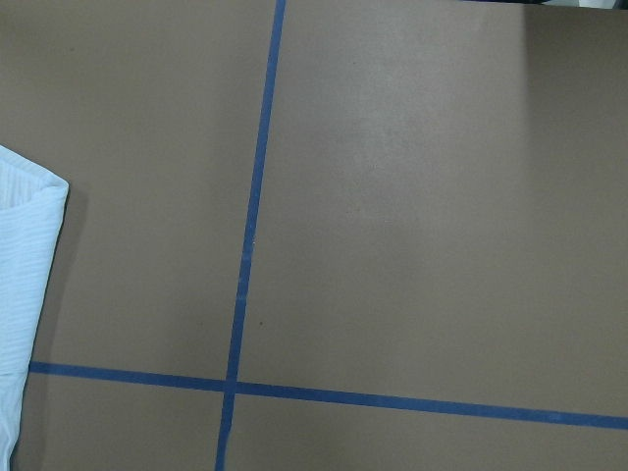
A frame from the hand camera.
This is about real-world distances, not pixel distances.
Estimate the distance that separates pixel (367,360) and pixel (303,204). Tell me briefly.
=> About 6.1 inches apart.
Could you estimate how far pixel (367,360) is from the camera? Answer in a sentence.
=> I'd estimate 15.8 inches.
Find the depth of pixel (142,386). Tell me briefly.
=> 15.9 inches.
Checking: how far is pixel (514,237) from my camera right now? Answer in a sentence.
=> Its depth is about 16.4 inches.
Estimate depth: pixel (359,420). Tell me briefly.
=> 15.4 inches, roughly.
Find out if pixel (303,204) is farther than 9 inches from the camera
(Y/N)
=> Y.
